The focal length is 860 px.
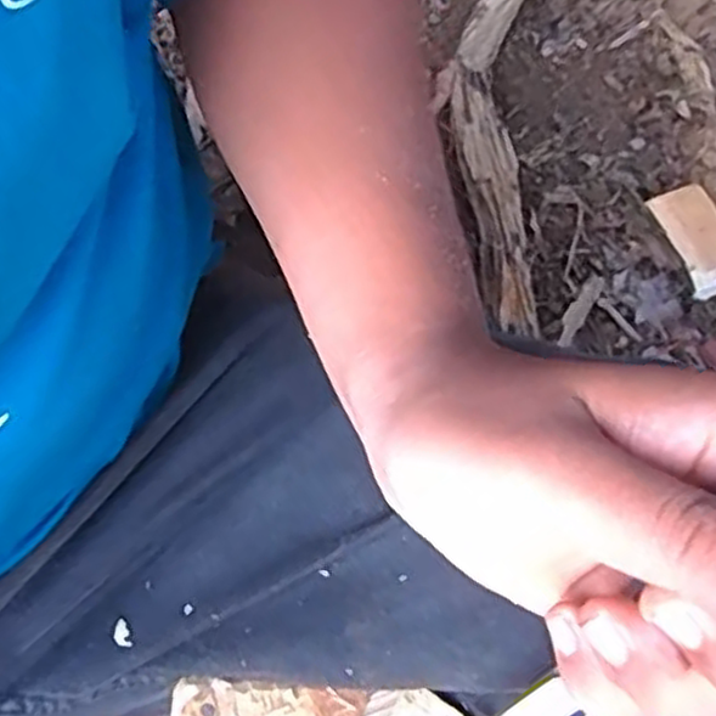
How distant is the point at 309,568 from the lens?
29.6cm

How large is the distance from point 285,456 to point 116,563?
3.05 inches

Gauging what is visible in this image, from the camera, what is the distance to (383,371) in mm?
236

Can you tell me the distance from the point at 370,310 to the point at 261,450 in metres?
0.101

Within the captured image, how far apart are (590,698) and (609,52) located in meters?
0.695

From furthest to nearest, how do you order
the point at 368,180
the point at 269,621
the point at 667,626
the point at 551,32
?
the point at 551,32 > the point at 269,621 > the point at 368,180 > the point at 667,626

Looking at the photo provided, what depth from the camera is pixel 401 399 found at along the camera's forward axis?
22.5cm

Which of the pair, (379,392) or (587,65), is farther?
(587,65)

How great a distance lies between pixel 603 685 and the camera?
8.21 inches

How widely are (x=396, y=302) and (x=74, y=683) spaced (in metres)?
0.196

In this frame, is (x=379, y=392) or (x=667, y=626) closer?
(x=667, y=626)

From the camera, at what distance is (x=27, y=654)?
12.69 inches

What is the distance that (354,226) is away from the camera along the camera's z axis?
0.847ft

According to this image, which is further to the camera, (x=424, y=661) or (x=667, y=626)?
(x=424, y=661)

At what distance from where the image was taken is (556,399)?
19.9 cm

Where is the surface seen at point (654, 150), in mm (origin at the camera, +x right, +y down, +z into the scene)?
(249, -174, 767)

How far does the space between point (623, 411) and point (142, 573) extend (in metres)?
0.197

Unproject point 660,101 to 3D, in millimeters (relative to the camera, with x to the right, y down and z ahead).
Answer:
(253, -214, 769)

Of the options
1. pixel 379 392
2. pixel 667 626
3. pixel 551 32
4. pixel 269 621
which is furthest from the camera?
pixel 551 32

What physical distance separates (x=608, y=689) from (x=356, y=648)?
0.339 ft

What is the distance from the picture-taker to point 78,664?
313 millimetres

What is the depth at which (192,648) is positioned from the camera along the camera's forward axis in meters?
0.312

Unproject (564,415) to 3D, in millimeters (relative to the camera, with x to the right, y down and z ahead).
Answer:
(45, 13, 195)
